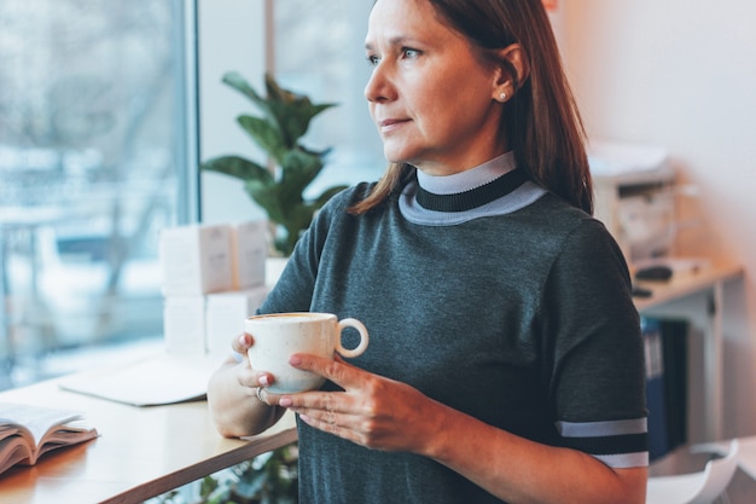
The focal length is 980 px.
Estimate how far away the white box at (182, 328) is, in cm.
200.8
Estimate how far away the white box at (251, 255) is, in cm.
207.8
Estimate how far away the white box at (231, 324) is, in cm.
197.4
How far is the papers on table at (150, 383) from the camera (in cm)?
181.1
